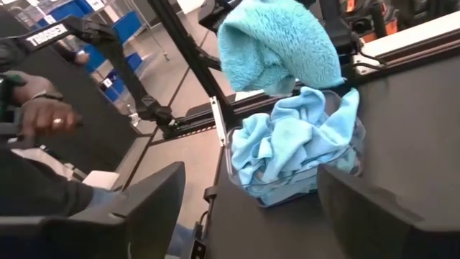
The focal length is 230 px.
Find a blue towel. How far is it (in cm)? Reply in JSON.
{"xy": [288, 141], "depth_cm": 40.0}
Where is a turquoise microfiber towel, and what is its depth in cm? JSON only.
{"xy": [267, 29], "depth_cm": 23.8}
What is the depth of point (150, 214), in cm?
6.9
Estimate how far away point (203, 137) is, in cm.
227.6
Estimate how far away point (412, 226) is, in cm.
5.8
